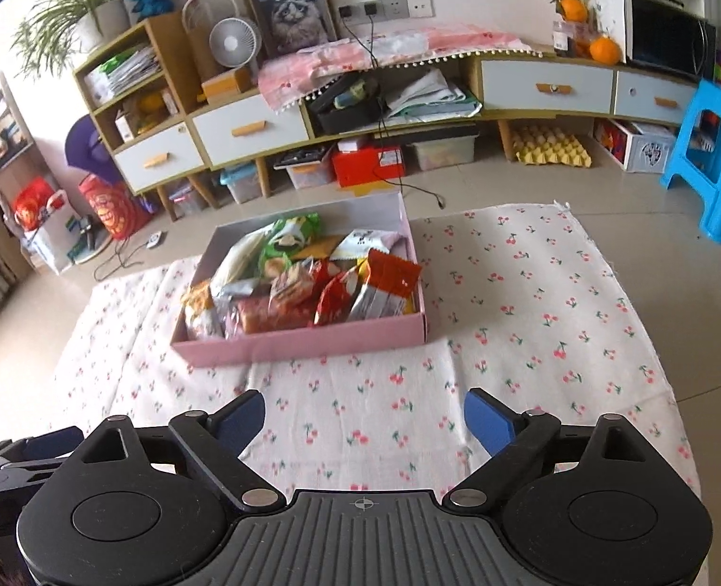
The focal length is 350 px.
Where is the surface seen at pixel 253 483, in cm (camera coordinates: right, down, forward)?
(-2.1, 3.7, 6.0)

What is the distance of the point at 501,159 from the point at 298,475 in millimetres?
1184

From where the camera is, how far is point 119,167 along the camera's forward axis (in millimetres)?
1074

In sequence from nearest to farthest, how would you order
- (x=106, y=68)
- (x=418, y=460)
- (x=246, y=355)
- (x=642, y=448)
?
(x=642, y=448), (x=418, y=460), (x=246, y=355), (x=106, y=68)

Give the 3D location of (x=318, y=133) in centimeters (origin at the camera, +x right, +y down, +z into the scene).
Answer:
(-13.4, -50.5, 104.2)

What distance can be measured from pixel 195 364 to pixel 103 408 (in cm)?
15.8

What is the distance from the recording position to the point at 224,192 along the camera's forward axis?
4.229 ft

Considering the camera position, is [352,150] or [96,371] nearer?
[96,371]

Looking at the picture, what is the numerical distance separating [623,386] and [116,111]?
1.559m

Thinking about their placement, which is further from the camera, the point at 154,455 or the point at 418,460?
the point at 418,460

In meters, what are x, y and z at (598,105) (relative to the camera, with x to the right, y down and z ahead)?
(0.772, -0.626, 0.846)

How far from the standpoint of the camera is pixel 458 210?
0.971m

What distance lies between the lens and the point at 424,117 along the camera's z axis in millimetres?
951

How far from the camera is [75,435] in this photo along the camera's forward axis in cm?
16.8

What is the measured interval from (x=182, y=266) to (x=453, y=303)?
0.387 metres

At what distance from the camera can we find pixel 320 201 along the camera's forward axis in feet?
3.759

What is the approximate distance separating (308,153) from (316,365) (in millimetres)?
954

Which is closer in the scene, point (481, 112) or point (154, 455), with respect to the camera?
point (154, 455)

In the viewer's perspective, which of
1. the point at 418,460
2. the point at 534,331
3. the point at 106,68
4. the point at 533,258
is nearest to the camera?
the point at 418,460

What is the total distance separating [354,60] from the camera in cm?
86.6

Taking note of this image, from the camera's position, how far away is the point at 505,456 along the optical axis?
2.66 inches

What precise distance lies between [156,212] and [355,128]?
1016mm

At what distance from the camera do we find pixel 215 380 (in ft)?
1.092
